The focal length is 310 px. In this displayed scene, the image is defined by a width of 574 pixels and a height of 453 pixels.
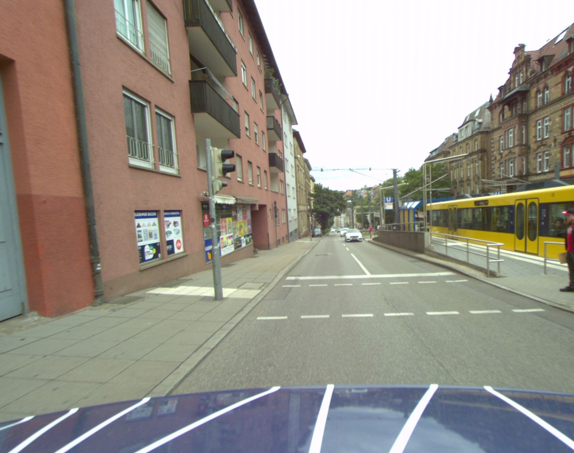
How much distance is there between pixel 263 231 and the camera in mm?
22341

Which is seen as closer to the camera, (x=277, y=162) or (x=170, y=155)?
(x=170, y=155)

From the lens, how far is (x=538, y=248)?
9903 millimetres

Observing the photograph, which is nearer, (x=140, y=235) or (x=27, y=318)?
(x=27, y=318)

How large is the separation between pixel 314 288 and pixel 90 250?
16.7 ft

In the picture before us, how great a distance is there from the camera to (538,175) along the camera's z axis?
3161 centimetres

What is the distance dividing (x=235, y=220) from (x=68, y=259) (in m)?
9.17

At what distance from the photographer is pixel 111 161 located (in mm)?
6944

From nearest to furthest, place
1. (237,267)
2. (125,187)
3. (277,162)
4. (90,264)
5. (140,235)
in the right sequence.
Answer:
(90,264) → (125,187) → (140,235) → (237,267) → (277,162)

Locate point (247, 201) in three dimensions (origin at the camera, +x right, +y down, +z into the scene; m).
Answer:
(-1.80, -1.23, 15.45)

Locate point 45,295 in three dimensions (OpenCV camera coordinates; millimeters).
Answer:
(-3616, 1068, 5281)

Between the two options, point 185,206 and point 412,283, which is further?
point 185,206

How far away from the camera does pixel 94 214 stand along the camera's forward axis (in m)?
6.41

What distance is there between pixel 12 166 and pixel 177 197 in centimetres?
455

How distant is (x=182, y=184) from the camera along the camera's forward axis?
9852 mm

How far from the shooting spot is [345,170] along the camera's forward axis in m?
21.0

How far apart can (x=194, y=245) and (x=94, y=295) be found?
177 inches

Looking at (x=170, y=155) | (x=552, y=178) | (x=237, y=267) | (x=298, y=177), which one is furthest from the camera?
(x=298, y=177)

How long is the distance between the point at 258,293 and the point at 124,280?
9.60ft

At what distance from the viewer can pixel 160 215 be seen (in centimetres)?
853

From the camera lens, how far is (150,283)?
26.1 ft

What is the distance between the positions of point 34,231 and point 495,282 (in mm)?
9681

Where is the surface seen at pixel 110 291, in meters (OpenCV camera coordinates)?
(-3.41, 1.29, 6.66)
